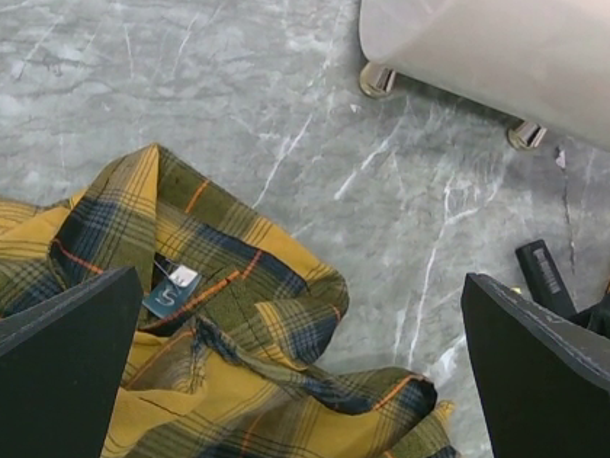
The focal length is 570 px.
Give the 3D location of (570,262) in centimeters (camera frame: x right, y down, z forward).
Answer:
(20.1, 2.5, 42.3)

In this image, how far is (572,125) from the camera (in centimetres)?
33.0

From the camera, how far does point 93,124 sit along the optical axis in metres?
0.33

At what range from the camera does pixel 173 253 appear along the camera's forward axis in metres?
0.31

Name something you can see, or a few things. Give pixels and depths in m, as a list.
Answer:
- plaid cloth [222,431]: 0.293 m

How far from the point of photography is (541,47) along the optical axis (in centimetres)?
25.9

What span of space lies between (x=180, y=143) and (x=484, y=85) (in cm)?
17.9

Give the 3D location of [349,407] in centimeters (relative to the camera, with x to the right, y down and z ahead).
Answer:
(2.4, 9.4, 30.1)

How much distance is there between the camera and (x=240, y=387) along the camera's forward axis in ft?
0.90

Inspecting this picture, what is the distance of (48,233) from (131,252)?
0.128 feet

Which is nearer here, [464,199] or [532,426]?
[532,426]

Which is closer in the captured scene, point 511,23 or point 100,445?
point 100,445

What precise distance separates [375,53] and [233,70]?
0.10m

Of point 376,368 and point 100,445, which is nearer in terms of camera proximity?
point 100,445

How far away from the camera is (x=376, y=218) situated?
1.239 ft

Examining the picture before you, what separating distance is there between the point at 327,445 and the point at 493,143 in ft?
0.81

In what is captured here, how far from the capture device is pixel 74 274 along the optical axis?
264 millimetres

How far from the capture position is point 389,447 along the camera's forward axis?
0.32m
